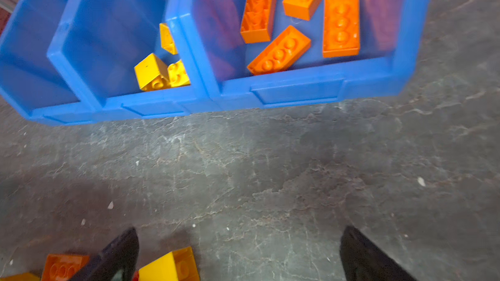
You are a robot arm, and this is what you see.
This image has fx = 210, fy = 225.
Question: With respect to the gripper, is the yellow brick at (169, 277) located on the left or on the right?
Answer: left

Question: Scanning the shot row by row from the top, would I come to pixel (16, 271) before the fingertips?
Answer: no

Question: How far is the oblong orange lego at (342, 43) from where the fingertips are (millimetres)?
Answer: about 190 mm

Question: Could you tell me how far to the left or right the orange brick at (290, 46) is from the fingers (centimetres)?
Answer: 6.1 cm to the right

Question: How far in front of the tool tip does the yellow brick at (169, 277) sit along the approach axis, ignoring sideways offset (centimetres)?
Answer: about 4.2 cm

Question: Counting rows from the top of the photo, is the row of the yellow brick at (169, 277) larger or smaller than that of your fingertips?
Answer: larger

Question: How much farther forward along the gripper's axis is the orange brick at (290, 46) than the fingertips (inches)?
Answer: about 6.8 in

